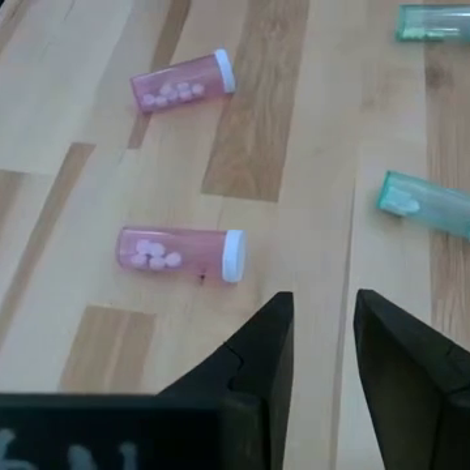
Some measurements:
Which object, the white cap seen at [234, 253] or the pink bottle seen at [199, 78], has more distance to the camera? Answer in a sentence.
For the white cap seen at [234, 253] versus the pink bottle seen at [199, 78], the deeper object is the pink bottle.
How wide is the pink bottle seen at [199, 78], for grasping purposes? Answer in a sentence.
From the image, the width of the pink bottle seen at [199, 78] is estimated at 0.9 in.
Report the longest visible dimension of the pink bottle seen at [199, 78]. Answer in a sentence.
Based on the photo, the length of the pink bottle seen at [199, 78] is estimated at 2.5 in.
